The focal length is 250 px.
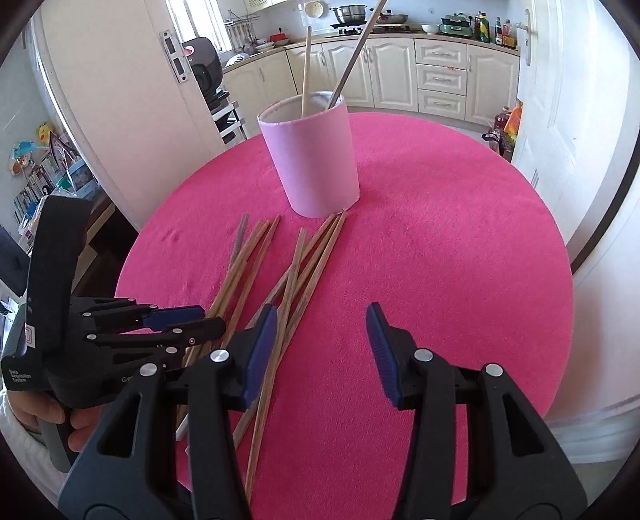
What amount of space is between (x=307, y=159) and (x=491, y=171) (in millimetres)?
237

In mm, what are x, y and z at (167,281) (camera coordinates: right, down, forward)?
(-180, 40, 245)

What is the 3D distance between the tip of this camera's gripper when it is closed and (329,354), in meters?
0.06

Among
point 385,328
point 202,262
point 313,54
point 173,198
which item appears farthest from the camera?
point 313,54

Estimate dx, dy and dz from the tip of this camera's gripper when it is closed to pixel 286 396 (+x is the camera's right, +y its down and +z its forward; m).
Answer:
(-0.026, 0.069, 0.021)

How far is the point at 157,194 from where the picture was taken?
1.417 feet

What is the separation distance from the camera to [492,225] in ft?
0.67

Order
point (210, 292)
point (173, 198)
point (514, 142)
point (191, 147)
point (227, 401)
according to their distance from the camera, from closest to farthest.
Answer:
1. point (227, 401)
2. point (210, 292)
3. point (173, 198)
4. point (191, 147)
5. point (514, 142)

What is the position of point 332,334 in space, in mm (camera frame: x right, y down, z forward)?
(8, 65, 175)

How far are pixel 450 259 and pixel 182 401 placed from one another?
210 mm

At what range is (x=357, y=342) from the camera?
168 millimetres

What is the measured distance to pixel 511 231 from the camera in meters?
0.19

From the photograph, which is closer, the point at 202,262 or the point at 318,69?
the point at 202,262

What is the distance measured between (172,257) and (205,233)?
0.179 feet

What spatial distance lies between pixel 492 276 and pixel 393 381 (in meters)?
0.16

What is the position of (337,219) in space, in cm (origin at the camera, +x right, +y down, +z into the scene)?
(1.5, -2.7, 24.5)

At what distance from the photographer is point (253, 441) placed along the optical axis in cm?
12.5

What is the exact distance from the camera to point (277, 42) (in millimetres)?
2061

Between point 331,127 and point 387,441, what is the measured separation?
9.21 inches

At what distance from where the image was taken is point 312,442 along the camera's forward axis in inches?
4.93

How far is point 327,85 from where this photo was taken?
78.99 inches

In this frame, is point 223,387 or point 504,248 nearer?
point 223,387

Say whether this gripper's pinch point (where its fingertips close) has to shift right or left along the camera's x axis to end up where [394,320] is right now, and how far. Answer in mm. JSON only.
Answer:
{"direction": "right", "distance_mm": 53}

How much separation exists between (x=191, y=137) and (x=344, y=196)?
437mm

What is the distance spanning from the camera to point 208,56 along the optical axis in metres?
0.67

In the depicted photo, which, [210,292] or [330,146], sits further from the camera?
[210,292]

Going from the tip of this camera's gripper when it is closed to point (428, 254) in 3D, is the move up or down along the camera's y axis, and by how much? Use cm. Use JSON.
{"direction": "up", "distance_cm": 2.9}
